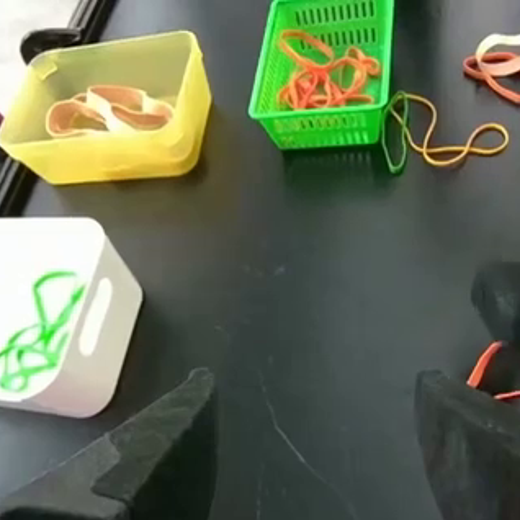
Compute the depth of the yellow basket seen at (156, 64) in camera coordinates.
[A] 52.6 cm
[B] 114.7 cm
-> A
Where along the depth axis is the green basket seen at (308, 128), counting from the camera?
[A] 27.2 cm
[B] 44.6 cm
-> B
